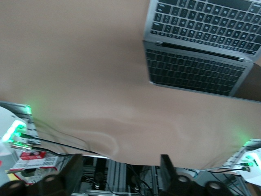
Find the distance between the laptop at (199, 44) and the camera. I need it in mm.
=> 382 mm, roughly.
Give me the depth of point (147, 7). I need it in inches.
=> Its depth is about 13.2 in.
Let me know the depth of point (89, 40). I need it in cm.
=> Roughly 37.8 cm from the viewpoint.
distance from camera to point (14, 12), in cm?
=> Roughly 34.1 cm from the viewpoint.
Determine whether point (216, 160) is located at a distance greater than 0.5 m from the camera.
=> yes
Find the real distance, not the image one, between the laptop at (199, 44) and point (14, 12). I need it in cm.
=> 42.7 cm or so.
